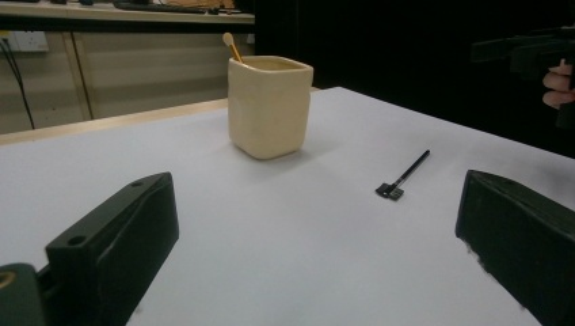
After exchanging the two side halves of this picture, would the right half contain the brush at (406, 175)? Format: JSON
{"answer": "no"}
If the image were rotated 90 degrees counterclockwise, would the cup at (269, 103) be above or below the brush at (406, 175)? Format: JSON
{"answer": "below"}
